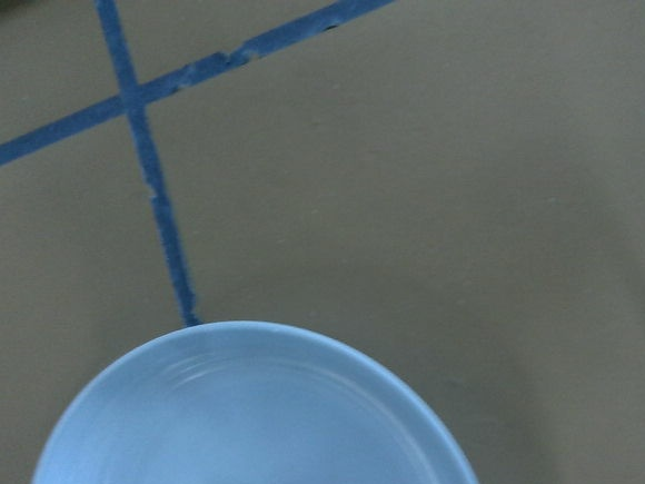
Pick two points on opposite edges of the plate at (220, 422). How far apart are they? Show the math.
Real size ≈ 16.5 cm
Opposite edges: (56, 427), (445, 427)
Size in pixels = 445 − 56 = 389 px
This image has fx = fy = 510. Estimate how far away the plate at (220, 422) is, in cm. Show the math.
Depth = focal length × real size / size in pixels = 510 × 16.5 / 389 = 21.6 cm
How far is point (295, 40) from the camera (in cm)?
22.7
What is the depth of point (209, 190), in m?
0.236
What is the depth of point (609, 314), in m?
0.204
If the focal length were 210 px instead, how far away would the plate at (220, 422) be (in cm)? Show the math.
Depth = focal length × real size / size in pixels = 210 × 16.5 / 389 = 8.9 cm
